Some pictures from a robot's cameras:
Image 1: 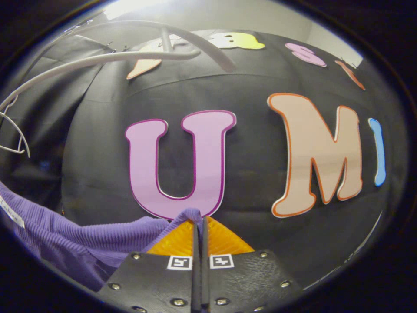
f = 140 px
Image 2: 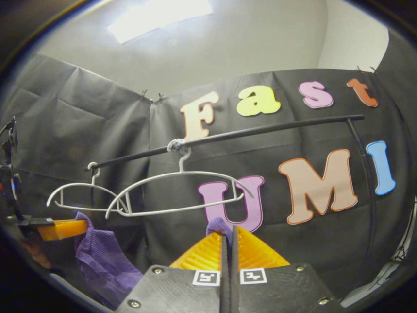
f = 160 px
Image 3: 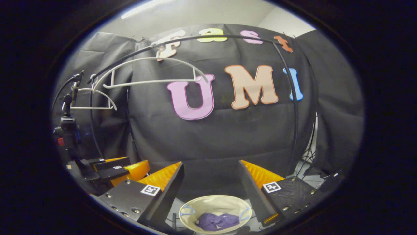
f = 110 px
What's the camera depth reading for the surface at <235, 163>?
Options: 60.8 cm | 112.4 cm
60.8 cm
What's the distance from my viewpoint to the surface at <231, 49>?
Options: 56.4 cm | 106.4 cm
56.4 cm
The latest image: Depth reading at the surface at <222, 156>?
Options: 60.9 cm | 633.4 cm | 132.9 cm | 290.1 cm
60.9 cm
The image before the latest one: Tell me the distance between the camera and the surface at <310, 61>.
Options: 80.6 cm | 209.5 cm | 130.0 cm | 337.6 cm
80.6 cm
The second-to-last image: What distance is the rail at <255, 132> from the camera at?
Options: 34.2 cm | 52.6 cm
34.2 cm
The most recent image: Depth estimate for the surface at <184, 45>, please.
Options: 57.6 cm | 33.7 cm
57.6 cm
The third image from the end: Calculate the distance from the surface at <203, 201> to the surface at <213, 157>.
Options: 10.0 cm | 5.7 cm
10.0 cm
